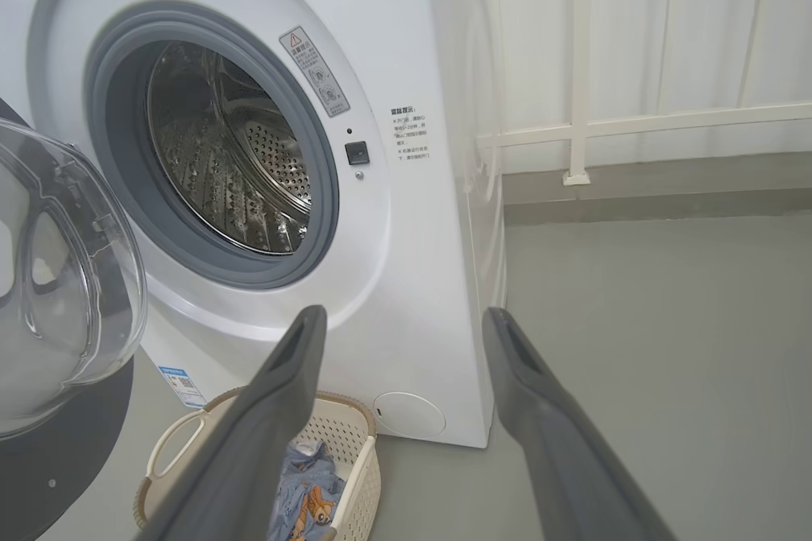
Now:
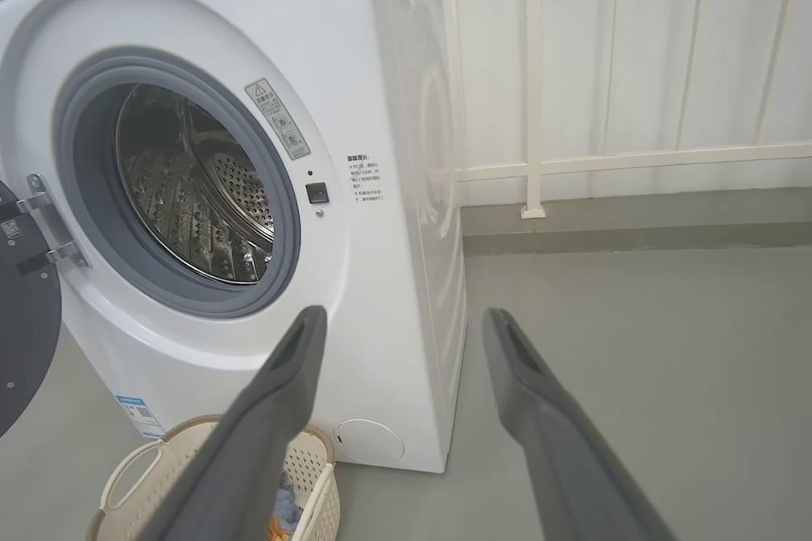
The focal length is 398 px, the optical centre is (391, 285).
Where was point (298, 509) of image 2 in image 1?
[339, 480]
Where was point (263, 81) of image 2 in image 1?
[299, 30]
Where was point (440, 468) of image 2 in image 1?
[482, 443]
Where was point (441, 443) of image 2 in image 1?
[484, 417]
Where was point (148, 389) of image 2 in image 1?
[189, 360]
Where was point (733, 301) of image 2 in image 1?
[799, 272]
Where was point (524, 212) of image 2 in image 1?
[566, 179]
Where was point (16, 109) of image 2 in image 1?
[48, 75]
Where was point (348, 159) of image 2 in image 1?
[392, 113]
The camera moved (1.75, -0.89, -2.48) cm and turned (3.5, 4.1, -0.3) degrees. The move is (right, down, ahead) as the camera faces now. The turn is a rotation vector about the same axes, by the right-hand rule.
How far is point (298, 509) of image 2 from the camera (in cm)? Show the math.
In image 1: (339, 480)
Lens distortion: small
With the camera's turn undone = (339, 480) rotated by (-3.5, -4.1, 0.3) degrees = (306, 513)
Parallax in x = 306 − 298 = 8 px, too small to triangulate
Depth ≈ 58.2 cm
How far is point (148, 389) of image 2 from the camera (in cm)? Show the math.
In image 1: (189, 360)
Lens distortion: small
With the camera's turn undone = (189, 360) rotated by (-3.5, -4.1, 0.3) degrees = (148, 388)
Parallax in y = 388 − 389 = -1 px, too small to triangulate
Depth ≈ 67.0 cm
